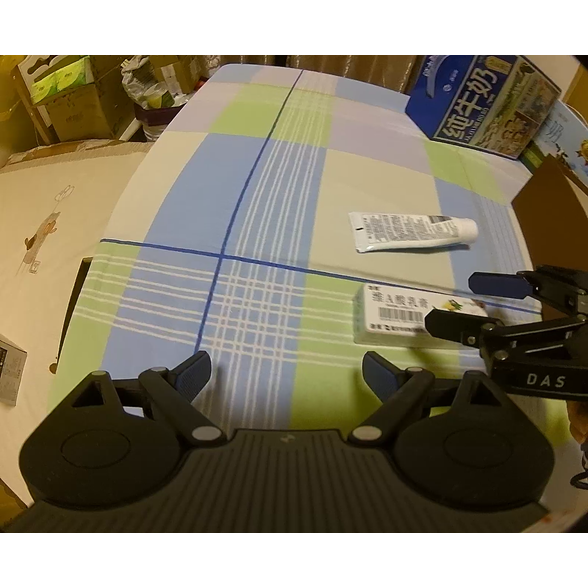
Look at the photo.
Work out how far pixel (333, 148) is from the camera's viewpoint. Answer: about 30.3 cm
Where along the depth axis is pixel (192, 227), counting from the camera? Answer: about 23.4 cm
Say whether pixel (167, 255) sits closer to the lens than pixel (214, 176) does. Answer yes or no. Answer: yes
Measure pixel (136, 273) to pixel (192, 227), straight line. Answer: about 6.6 cm
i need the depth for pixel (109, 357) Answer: about 17.7 cm
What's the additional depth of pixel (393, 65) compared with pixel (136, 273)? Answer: about 74.4 cm
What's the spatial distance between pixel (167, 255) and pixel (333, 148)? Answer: about 23.0 cm
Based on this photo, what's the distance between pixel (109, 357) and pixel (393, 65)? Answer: about 155.7 cm
